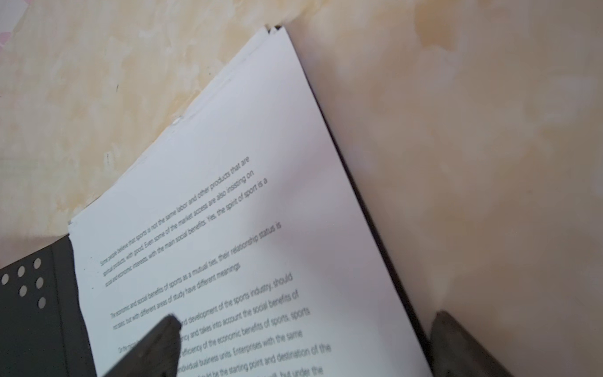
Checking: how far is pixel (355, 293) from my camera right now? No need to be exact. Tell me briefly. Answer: Looks like 0.12 meters.
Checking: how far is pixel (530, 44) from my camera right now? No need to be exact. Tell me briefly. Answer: Looks like 0.09 meters.
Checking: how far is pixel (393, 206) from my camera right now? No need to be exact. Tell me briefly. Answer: Looks like 0.11 meters.
